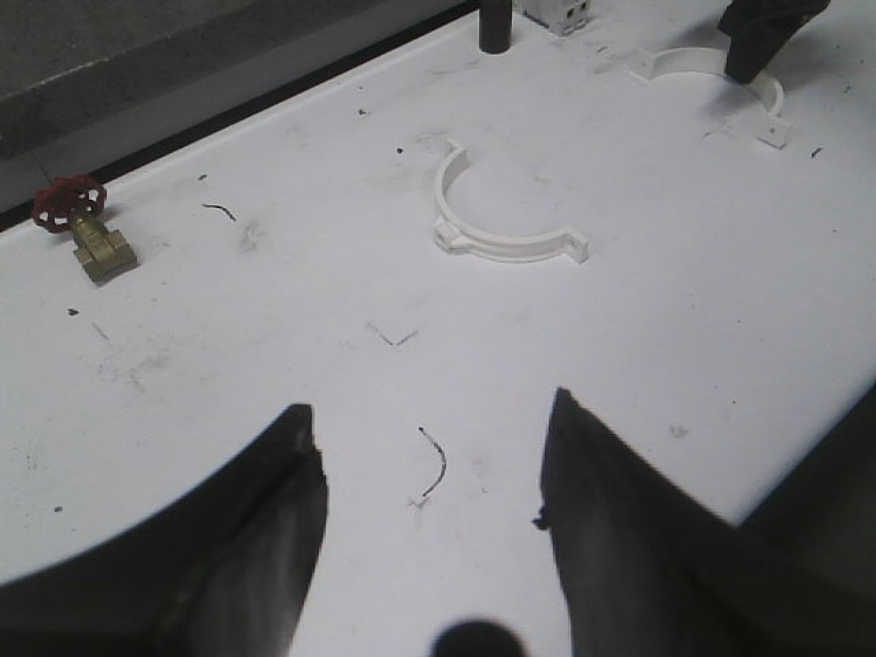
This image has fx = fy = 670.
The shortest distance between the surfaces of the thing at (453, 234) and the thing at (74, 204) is 20.9cm.
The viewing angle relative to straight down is 36°.
